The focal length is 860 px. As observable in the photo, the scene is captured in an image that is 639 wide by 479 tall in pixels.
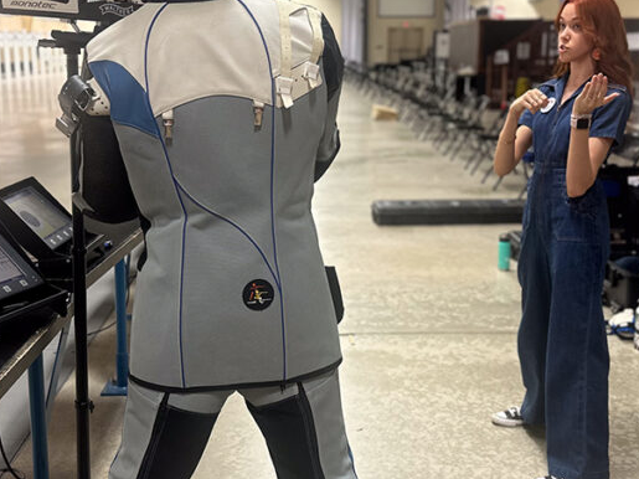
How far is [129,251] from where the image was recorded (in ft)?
10.1

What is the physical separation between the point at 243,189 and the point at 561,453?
172 centimetres

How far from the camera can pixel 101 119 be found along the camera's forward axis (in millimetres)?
1333

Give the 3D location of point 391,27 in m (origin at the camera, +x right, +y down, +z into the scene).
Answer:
(2.64, -7.79, 31.25)

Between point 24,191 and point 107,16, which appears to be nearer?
point 107,16

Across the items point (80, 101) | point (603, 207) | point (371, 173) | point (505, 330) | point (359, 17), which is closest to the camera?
point (80, 101)

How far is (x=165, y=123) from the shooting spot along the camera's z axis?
1.27m

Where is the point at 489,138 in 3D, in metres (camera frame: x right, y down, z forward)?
(1.79, -1.07, 9.01)

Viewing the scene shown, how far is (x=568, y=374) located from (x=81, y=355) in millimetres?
1454

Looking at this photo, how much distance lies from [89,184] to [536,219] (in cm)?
160

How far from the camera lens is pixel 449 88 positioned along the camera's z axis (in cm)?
1179

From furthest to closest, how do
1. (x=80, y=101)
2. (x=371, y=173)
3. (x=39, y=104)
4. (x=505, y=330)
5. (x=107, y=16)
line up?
(x=39, y=104)
(x=371, y=173)
(x=505, y=330)
(x=107, y=16)
(x=80, y=101)

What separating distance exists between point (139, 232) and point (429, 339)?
1639 mm

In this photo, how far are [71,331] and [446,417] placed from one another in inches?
71.8

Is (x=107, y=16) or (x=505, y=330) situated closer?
(x=107, y=16)

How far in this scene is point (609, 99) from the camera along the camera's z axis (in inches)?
91.2

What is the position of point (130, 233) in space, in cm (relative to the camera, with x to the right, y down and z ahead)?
(-65, -2, 296)

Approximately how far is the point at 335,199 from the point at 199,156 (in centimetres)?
644

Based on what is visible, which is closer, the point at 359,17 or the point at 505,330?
the point at 505,330

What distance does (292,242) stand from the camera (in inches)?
53.5

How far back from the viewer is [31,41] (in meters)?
31.6

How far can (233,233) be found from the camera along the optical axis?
1.32 m

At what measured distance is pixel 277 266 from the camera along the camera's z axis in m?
1.34
